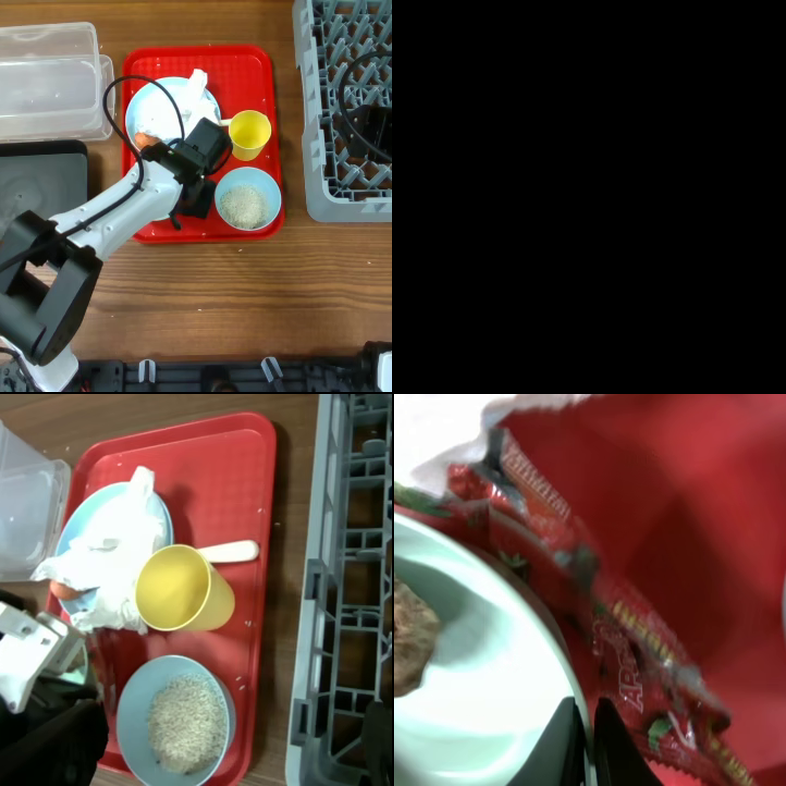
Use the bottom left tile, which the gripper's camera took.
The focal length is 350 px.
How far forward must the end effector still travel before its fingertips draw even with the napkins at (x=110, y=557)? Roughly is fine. 30 cm
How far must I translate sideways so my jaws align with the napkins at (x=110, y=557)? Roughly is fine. 14 cm to the left
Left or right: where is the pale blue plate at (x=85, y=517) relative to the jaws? left
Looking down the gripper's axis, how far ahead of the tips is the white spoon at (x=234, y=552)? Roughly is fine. 28 cm
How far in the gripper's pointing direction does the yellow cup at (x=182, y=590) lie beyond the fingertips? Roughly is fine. 26 cm
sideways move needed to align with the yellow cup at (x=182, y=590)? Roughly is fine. 5 cm to the left
